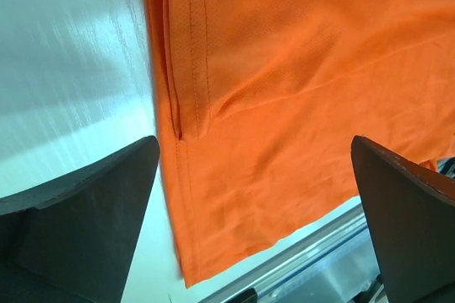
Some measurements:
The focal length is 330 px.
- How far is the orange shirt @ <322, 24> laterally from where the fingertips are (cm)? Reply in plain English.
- The left-right offset of the orange shirt @ <322, 24> with respect to the end effector is 3.9cm right.
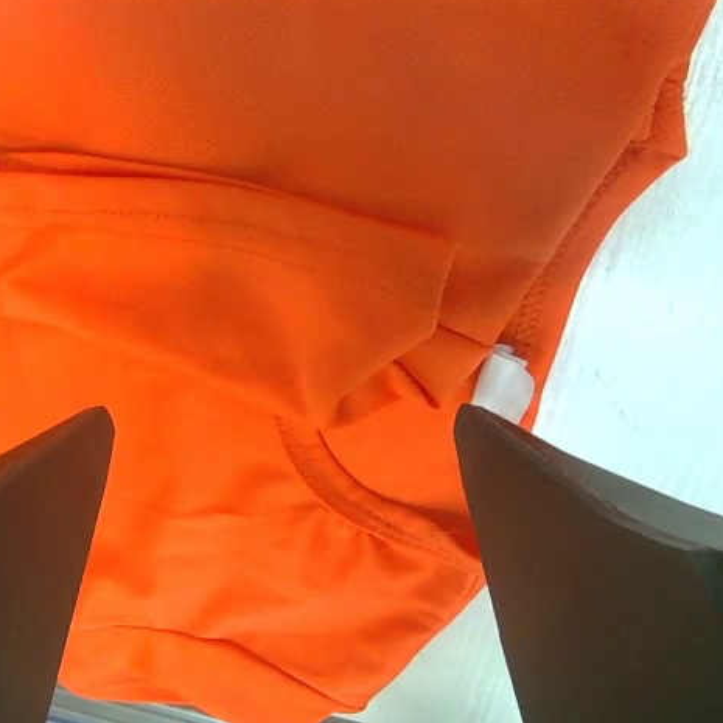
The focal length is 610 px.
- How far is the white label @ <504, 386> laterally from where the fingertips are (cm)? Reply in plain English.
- The left-right offset of the white label @ <504, 386> with respect to the end effector is 6.7cm right.
